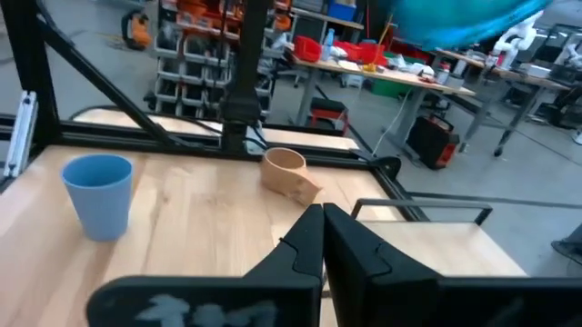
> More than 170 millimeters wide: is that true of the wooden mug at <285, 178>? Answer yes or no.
No
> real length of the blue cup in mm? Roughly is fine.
Roughly 121 millimeters
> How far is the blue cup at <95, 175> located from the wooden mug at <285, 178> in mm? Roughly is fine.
Roughly 315 millimeters
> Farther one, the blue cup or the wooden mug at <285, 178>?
The wooden mug
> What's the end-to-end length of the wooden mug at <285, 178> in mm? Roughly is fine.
Roughly 131 millimeters
